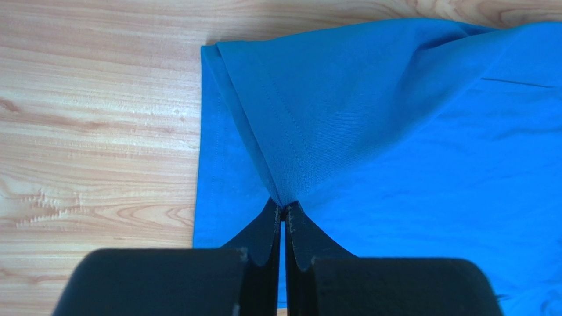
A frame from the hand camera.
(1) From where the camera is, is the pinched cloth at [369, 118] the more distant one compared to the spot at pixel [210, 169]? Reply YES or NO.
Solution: NO
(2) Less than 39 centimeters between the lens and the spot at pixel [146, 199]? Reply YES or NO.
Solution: YES
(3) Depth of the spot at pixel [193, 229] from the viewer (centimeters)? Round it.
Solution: Around 28 centimeters
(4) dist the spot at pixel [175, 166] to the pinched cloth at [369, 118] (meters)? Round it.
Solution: Around 0.16 meters
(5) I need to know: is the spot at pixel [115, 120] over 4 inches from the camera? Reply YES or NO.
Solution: YES
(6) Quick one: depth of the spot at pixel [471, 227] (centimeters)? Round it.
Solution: Around 31 centimeters
